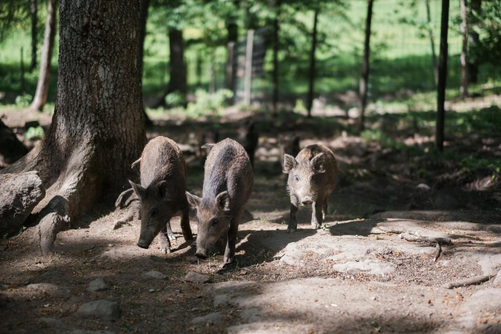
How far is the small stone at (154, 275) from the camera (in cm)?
492.2
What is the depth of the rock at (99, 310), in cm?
407.4
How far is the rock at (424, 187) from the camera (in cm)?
902.3
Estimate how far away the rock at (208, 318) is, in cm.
401.2
